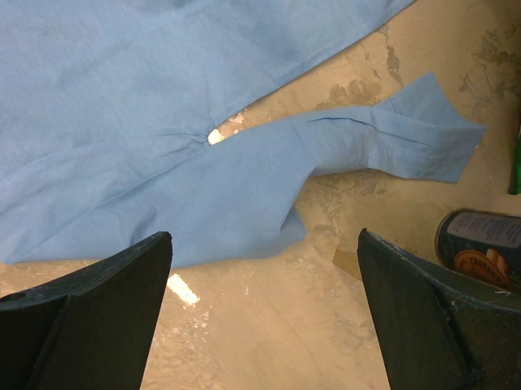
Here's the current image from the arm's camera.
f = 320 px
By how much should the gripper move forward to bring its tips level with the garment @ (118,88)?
approximately 16.7cm

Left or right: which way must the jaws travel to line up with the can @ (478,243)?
right

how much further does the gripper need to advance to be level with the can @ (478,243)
approximately 8.2cm

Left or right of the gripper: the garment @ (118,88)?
left

